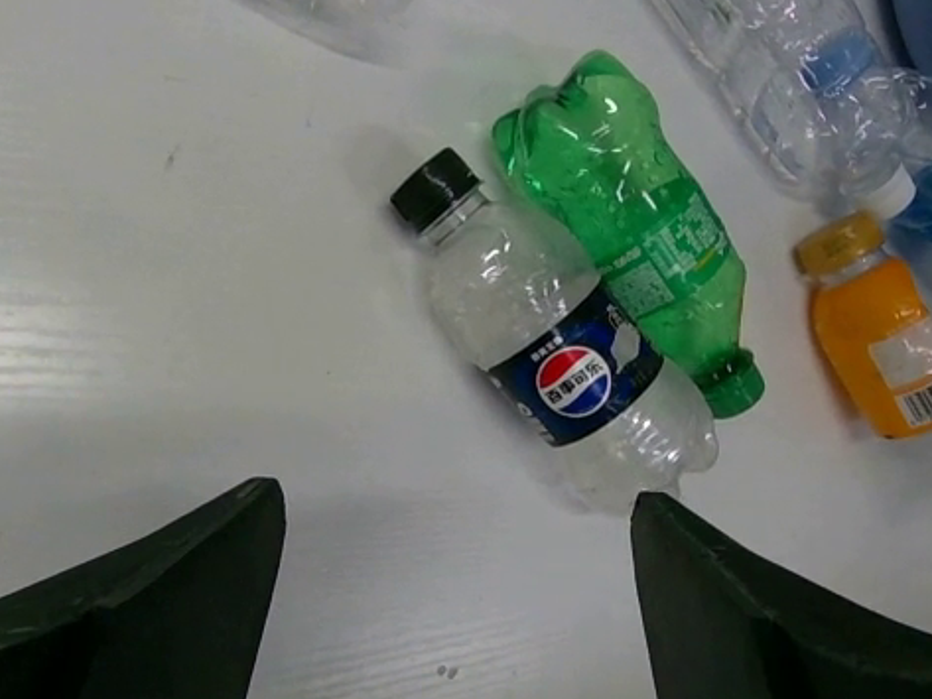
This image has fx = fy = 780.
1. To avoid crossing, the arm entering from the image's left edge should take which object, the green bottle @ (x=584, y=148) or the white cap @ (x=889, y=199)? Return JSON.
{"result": "the green bottle"}
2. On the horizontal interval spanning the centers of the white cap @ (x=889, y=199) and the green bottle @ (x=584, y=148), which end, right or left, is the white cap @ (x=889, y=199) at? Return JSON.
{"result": "right"}
